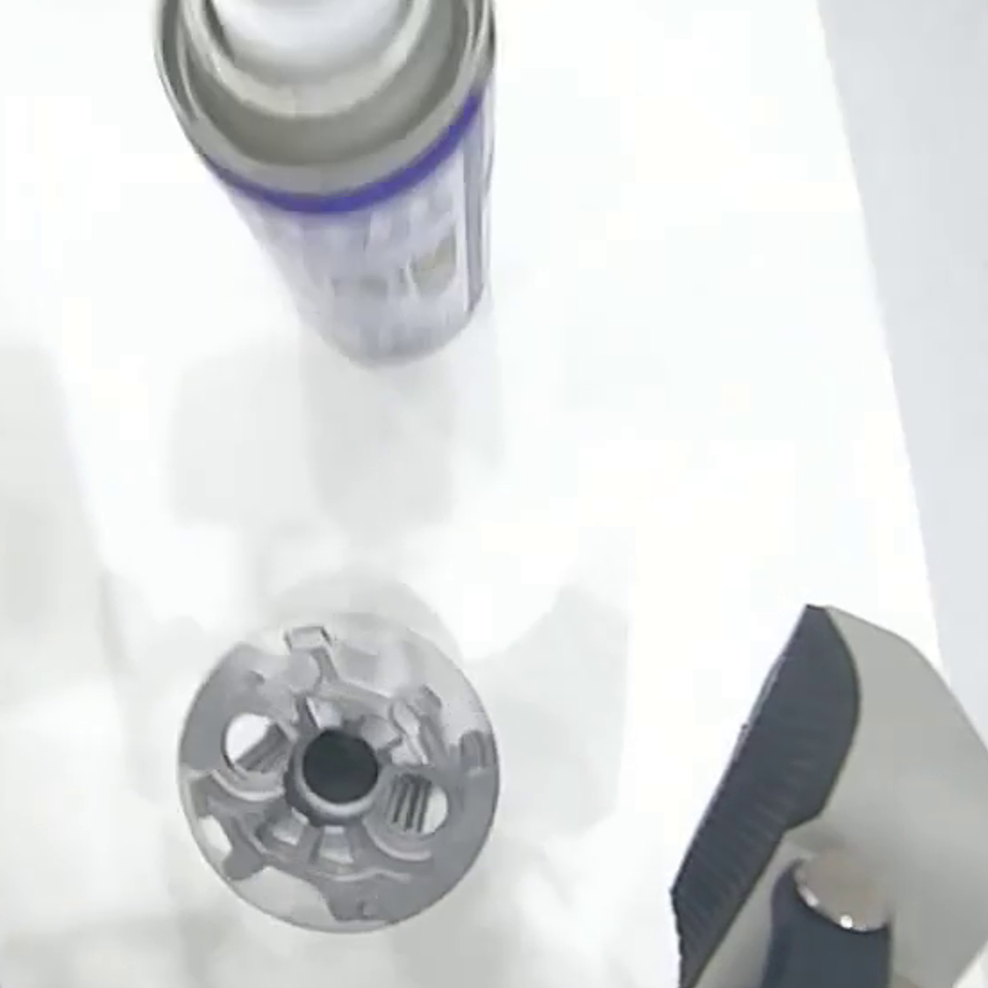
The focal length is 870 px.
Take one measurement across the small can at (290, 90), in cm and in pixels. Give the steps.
True size ≈ 4.2 cm
Edge pixels: (165, 86), (490, 97)
Apparent size = √((490 - 165)² + (97 - 86)²) = 325 px
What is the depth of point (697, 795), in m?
0.201
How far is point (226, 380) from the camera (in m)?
0.206
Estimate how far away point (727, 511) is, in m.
0.195
